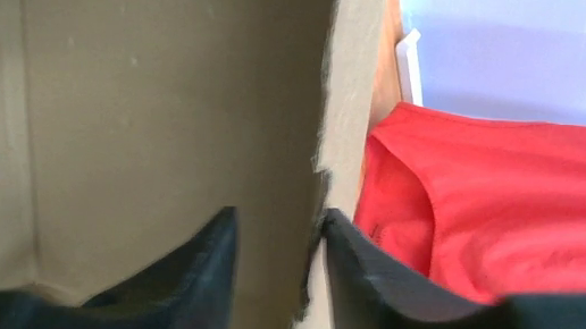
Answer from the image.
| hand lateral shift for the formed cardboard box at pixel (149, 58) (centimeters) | 5.4 to the left |
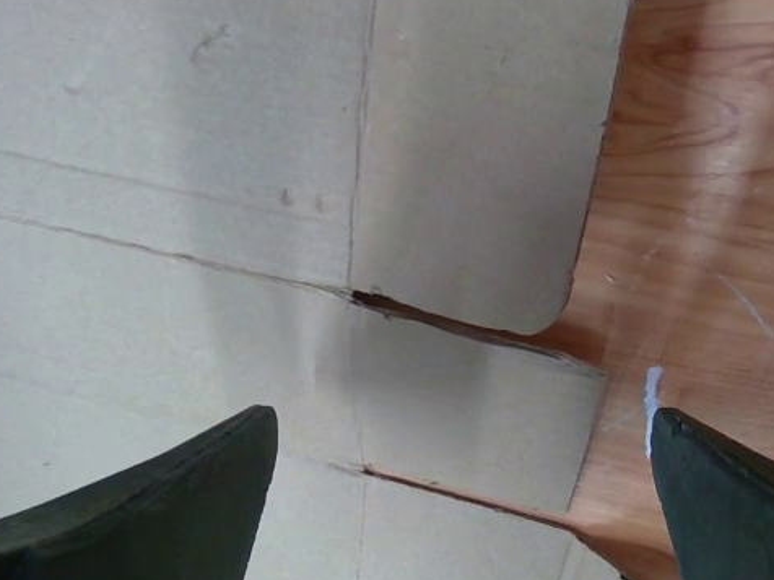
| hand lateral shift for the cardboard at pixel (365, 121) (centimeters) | 1.6 to the left |
